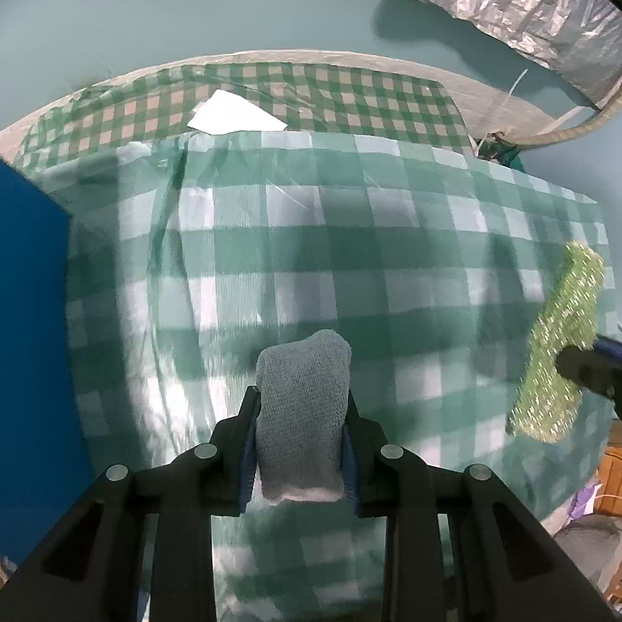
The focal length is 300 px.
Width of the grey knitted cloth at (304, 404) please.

0.030 meters.

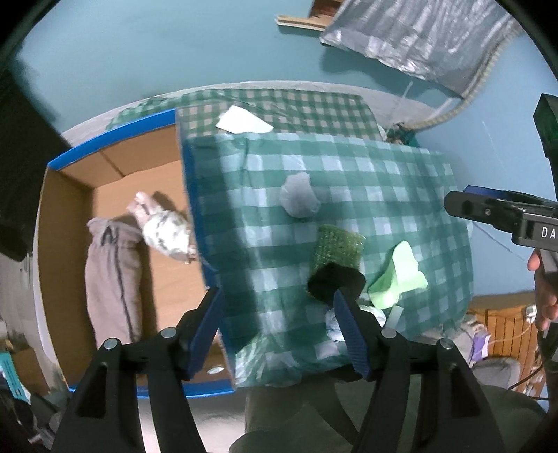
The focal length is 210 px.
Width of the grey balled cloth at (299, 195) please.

0.050 meters.

